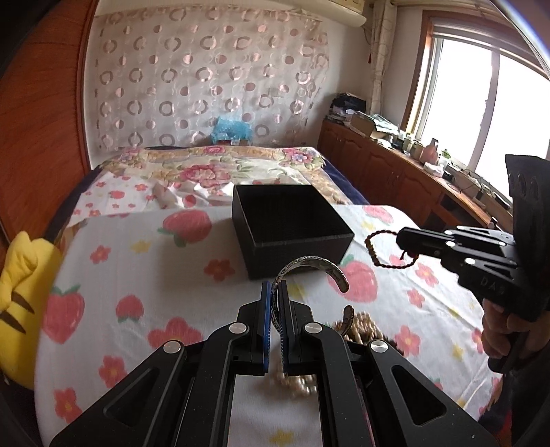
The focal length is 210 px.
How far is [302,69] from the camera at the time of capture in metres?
1.58

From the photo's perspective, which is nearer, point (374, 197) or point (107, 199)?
point (107, 199)

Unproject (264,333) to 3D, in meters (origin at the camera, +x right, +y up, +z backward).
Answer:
(-0.004, -0.040, -0.078)

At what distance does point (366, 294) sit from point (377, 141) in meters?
1.64

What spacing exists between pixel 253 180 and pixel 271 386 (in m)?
0.96

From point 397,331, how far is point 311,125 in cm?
224.6

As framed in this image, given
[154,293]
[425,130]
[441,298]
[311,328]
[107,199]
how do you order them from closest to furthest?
1. [311,328]
2. [154,293]
3. [441,298]
4. [107,199]
5. [425,130]

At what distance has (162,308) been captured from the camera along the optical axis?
188 mm

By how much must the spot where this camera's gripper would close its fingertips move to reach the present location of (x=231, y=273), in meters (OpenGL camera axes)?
(-0.050, -0.012, -0.112)

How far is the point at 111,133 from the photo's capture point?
4.547ft

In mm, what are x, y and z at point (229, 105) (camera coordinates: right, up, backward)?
(-428, 1208, -1697)

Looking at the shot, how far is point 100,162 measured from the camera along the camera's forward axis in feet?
4.88

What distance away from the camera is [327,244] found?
9.33 inches

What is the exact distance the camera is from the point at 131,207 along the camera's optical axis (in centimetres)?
68.5

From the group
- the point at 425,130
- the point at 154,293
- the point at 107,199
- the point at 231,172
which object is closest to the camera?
the point at 154,293

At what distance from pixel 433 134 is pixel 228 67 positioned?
1.97 metres

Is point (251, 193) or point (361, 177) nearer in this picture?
point (251, 193)

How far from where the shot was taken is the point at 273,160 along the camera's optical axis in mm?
1284

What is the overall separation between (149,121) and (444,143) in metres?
2.68

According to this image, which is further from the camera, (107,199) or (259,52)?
(259,52)

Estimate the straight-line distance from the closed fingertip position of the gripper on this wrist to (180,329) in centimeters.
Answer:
11.7

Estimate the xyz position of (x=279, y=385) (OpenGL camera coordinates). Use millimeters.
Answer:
(4, -134, -152)

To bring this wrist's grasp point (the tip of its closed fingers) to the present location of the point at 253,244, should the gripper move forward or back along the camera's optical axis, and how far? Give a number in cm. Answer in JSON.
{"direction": "forward", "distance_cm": 7.7}

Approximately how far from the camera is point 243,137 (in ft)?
5.98

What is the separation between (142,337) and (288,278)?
17.8cm

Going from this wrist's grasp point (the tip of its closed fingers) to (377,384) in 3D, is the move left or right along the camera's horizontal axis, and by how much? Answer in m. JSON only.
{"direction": "right", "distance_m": 0.034}

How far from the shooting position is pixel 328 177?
1212mm
